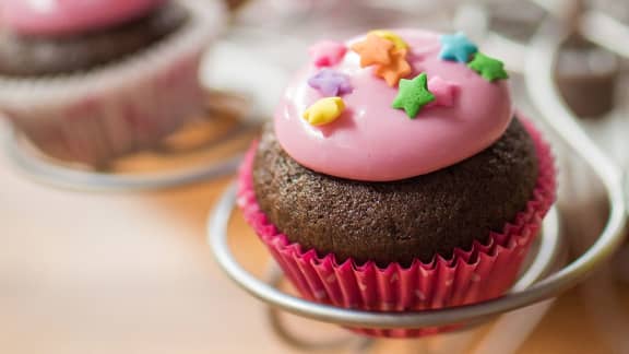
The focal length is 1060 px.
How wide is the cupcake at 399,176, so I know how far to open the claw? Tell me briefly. 7.0 cm, roughly.
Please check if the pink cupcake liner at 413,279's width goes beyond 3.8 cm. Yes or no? yes
